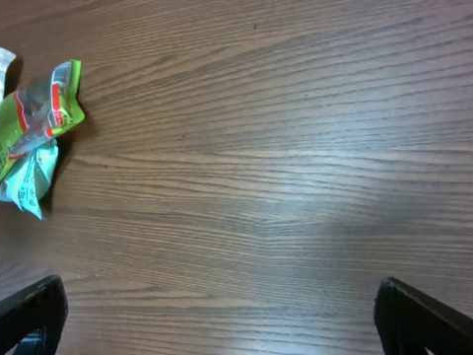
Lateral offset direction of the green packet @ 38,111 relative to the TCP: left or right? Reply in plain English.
The side of the gripper that the green packet @ 38,111 is on is the left.

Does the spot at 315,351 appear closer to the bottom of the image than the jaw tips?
Yes.

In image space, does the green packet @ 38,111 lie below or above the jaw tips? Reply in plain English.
The green packet @ 38,111 appears above the jaw tips in the photo.

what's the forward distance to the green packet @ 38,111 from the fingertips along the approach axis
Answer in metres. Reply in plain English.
The remaining forward travel before the fingers are even with the green packet @ 38,111 is 0.341 m.

